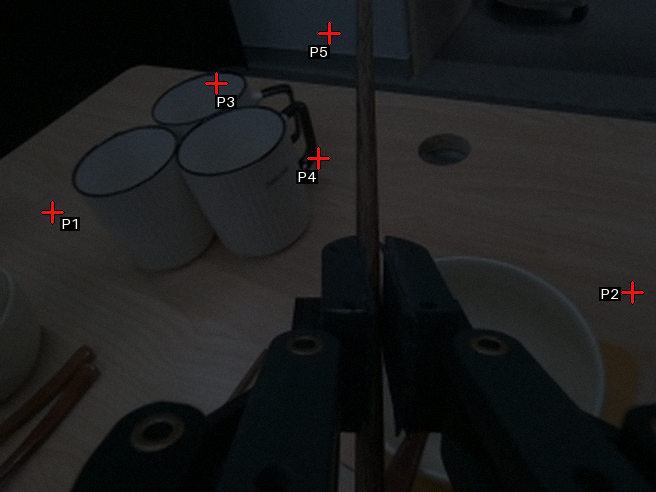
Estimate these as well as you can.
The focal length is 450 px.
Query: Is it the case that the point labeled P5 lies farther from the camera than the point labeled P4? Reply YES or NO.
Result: YES
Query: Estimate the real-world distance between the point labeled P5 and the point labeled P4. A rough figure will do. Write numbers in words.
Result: one hundred forty-five centimetres
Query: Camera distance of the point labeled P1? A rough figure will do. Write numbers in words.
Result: forty-nine centimetres
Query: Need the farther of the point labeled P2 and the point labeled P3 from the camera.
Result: the point labeled P3
